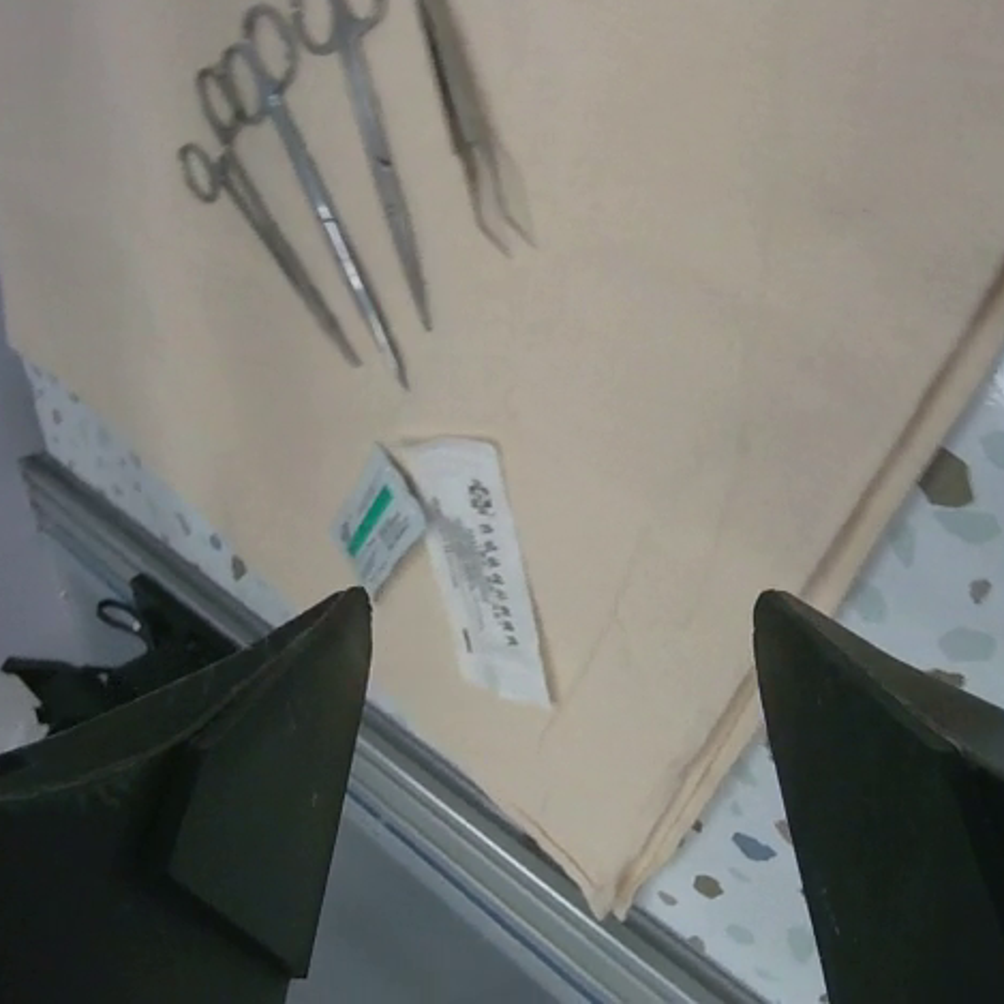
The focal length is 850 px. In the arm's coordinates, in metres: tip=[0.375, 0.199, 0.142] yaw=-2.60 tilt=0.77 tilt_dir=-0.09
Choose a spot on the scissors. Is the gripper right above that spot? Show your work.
Scissors: pixel (268, 88)
Where the gripper would land: (840, 412)
Offset right in the image ~ -0.251 m
Offset up in the image ~ 0.085 m
Image right, in the arm's axes = (cos(yaw), sin(yaw)) = (cos(-2.60), sin(-2.60)) = (-0.857, -0.516)
Image up, in the arm's axes = (-sin(yaw), cos(yaw)) = (0.516, -0.857)
Move = offset right * image right + offset up * image up = -0.251 * (-0.857, -0.516) + 0.085 * (0.516, -0.857) = (0.259, 0.057) m
Goal = tip + move = (0.375, 0.199) + (0.259, 0.057) = (0.634, 0.256) m
Length of the move = sqrt(0.259**2 + 0.057**2) = 0.265 m
Lined up (within 0.02 m)? 0.265 >= 0.02, so no
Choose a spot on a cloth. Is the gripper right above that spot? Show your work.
Cloth: pixel (805, 189)
Where the gripper would land: (840, 412)
Offset right in the image ~ -0.017 m
Offset up in the image ~ 0.059 m
Image right, in the arm's axes = (cos(yaw), sin(yaw)) = (cos(-2.60), sin(-2.60)) = (-0.857, -0.516)
Image up, in the arm's axes = (-sin(yaw), cos(yaw)) = (0.516, -0.857)
Move = offset right * image right + offset up * image up = -0.017 * (-0.857, -0.516) + 0.059 * (0.516, -0.857) = (0.045, -0.042) m
Goal = tip + move = (0.375, 0.199) + (0.045, -0.042) = (0.420, 0.157) m
Length of the move = sqrt(0.045**2 + (-0.042)**2) = 0.062 m
Lined up (within 0.02 m)? 0.062 >= 0.02, so no
